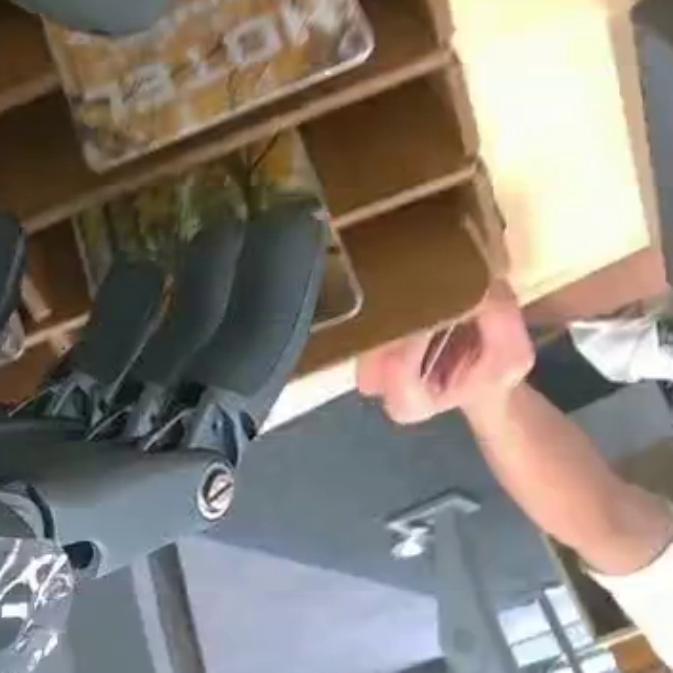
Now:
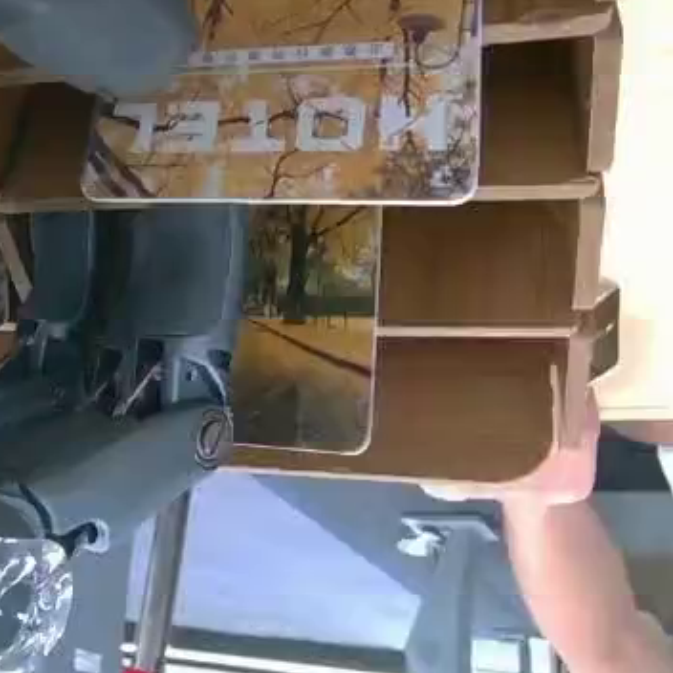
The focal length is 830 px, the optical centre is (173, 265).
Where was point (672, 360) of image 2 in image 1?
[555, 219]
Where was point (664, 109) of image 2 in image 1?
out of view
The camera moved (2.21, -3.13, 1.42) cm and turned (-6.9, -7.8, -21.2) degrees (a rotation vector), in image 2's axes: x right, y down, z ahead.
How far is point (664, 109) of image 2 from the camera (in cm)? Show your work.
Same point in image 1: out of view, so can't triangulate
Depth ≈ 24.7 cm
